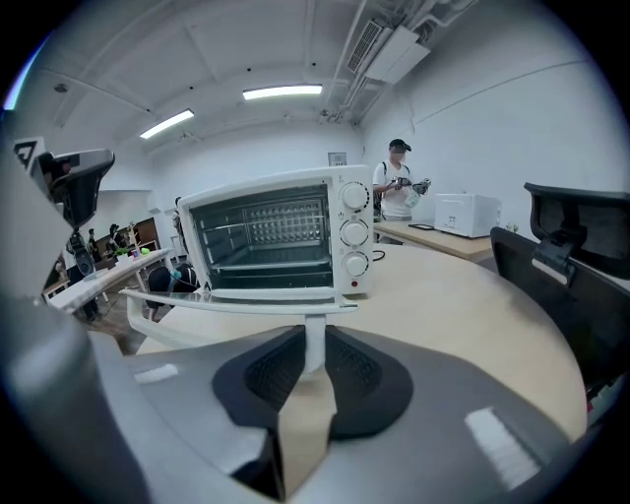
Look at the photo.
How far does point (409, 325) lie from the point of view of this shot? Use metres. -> 0.232 m
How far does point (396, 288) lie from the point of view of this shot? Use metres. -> 0.352 m
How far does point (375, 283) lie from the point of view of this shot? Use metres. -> 0.389 m
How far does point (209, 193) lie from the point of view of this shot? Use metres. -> 0.267 m
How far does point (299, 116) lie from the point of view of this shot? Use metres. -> 2.847 m
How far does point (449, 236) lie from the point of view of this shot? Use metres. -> 0.751 m
